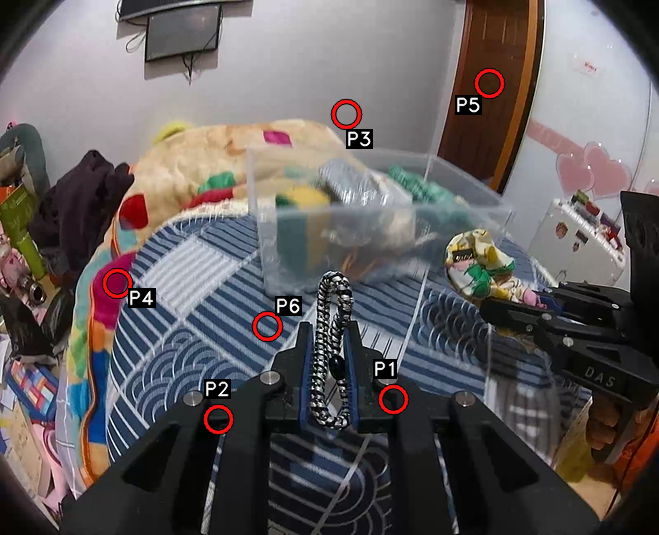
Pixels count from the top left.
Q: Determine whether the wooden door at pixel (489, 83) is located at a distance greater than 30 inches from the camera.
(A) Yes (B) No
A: A
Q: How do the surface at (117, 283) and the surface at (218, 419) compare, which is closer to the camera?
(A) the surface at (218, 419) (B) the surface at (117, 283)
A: A
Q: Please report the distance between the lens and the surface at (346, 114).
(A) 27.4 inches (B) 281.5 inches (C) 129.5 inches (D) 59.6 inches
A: D
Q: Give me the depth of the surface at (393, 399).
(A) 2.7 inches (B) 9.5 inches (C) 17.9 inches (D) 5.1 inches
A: A
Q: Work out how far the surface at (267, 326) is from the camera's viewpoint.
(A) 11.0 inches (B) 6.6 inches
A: B
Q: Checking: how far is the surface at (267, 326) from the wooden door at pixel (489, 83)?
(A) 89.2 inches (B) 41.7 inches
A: A
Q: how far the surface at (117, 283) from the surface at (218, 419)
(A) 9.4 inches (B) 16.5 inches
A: B
